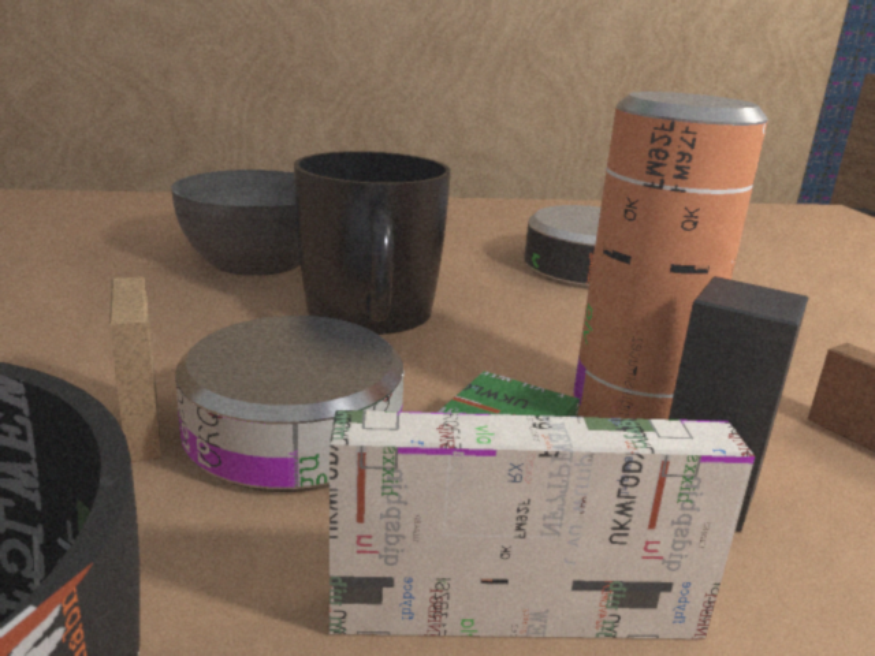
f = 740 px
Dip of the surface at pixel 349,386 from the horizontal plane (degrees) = 0
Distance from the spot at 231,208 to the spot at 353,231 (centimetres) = 9.9
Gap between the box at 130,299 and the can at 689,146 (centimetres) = 16.6
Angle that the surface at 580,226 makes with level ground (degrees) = 0
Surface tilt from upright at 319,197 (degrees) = 1
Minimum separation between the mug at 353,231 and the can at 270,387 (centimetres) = 2.7
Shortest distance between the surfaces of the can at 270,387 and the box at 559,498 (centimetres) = 4.7
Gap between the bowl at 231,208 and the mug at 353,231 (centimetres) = 1.8
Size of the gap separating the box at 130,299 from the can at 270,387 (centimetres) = 0.7
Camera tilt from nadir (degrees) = 66
